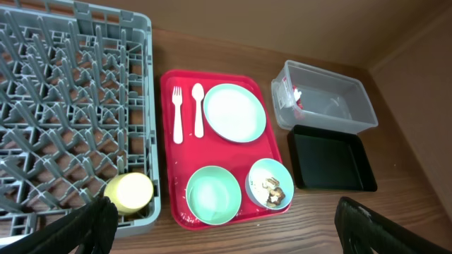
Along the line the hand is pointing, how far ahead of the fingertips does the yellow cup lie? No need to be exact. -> Roughly 8 inches
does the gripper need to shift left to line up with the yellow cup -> Yes
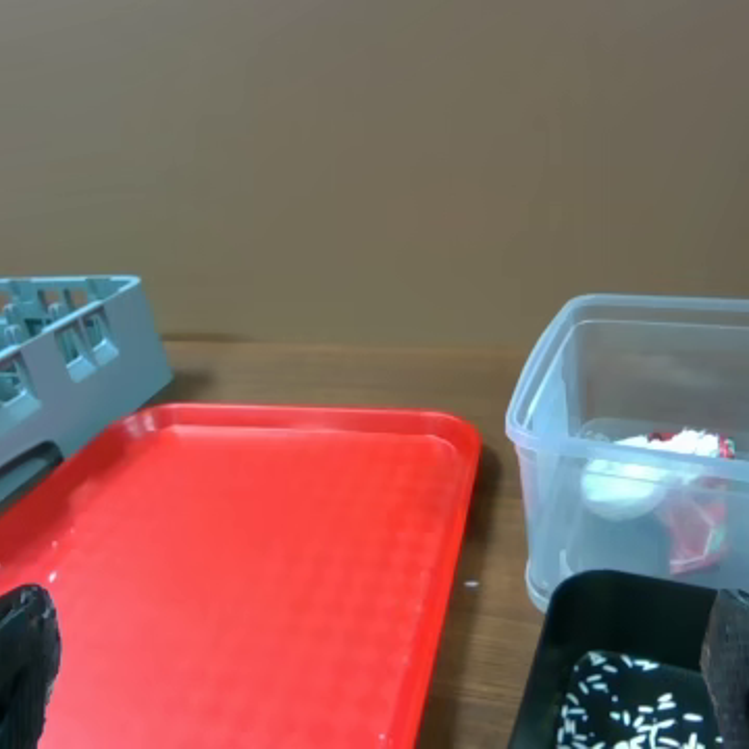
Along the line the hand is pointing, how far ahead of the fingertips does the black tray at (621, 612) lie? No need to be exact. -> Roughly 6 inches
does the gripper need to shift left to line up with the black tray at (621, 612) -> No
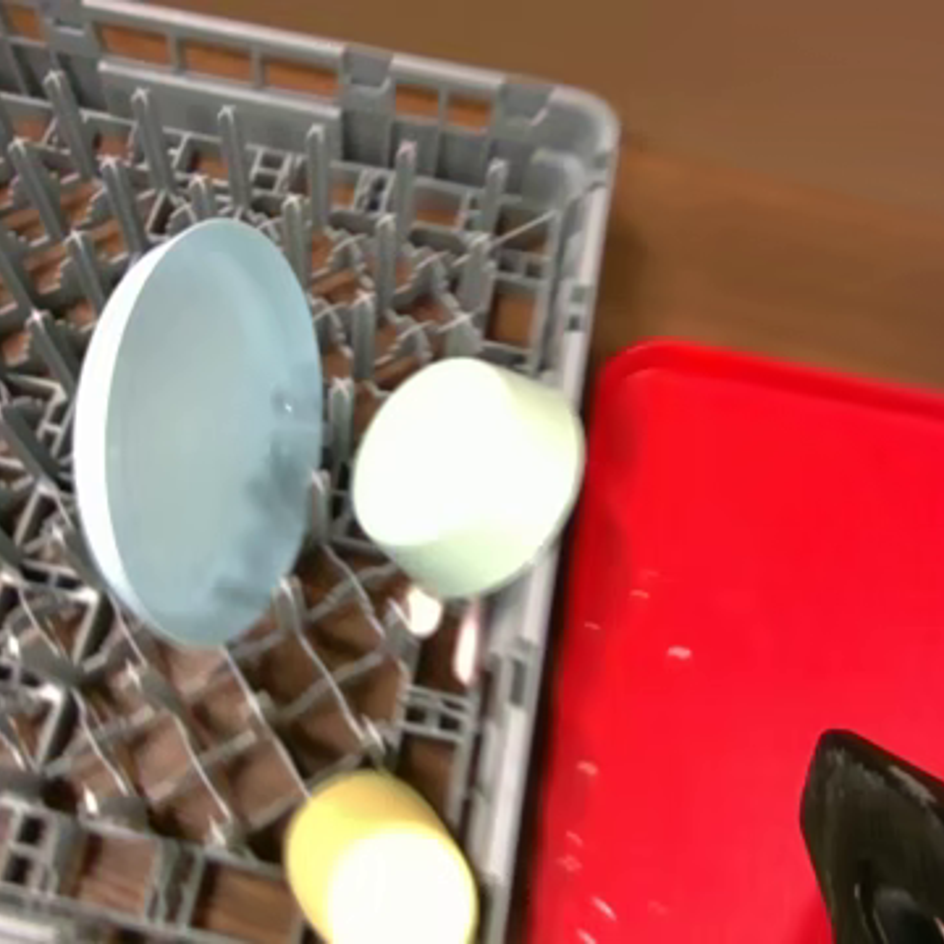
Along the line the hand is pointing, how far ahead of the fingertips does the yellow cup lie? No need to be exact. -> Roughly 6 inches
